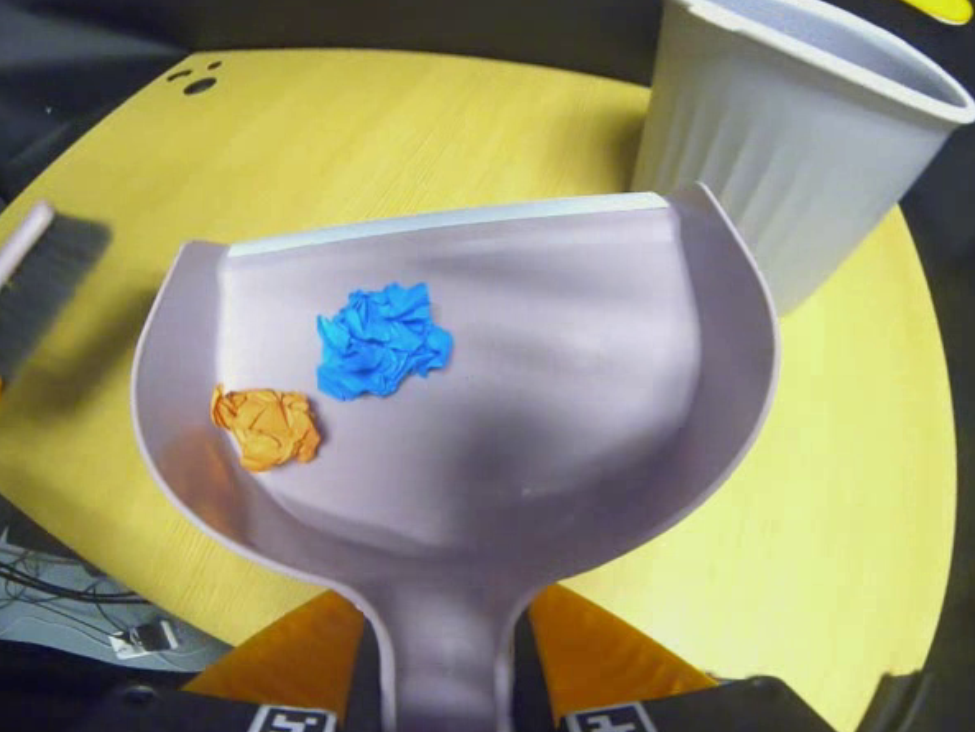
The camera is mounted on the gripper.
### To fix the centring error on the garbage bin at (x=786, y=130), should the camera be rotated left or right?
Right.

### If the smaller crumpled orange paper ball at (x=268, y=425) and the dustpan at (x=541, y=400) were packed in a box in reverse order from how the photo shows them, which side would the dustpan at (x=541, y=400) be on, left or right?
Left.

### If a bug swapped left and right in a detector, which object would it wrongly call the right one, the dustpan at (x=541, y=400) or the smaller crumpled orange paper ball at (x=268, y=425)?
The smaller crumpled orange paper ball.

